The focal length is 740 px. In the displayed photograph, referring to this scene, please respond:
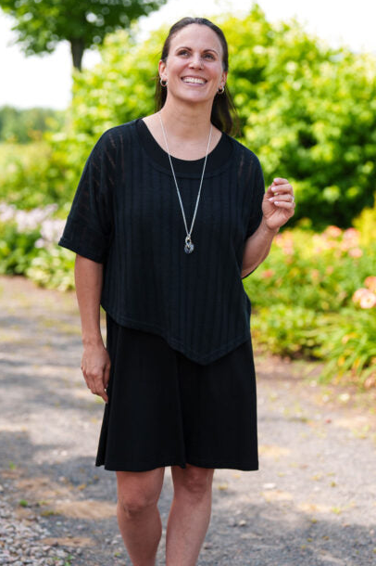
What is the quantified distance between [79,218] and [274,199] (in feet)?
2.00

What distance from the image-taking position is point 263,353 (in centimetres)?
661

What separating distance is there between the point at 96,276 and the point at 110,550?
1.50 meters

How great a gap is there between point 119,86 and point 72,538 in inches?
289

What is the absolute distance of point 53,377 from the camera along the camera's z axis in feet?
19.9

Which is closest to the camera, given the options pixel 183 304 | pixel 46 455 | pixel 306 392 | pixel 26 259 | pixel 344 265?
pixel 183 304

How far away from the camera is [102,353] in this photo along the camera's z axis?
2398 millimetres

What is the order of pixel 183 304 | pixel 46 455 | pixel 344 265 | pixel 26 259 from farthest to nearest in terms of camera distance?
pixel 26 259, pixel 344 265, pixel 46 455, pixel 183 304

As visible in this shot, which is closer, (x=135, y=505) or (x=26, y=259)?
(x=135, y=505)

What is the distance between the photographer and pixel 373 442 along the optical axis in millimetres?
4677

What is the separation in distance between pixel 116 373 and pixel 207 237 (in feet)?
1.67

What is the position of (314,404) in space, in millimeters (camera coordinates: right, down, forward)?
(924, 885, 5457)

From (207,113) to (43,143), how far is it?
12509 millimetres

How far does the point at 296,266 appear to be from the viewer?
7.06 metres

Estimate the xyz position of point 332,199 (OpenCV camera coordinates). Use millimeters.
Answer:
(1694, -986, 8854)

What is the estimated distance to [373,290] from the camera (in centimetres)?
569

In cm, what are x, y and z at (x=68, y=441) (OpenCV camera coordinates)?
(-75, 100, 465)

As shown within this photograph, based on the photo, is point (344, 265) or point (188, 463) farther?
point (344, 265)

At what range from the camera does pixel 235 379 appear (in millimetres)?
2332

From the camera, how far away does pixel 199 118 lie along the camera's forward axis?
234 centimetres

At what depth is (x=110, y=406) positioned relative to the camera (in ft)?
7.67

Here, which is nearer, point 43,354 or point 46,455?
point 46,455

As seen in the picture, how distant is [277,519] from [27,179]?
10177 millimetres
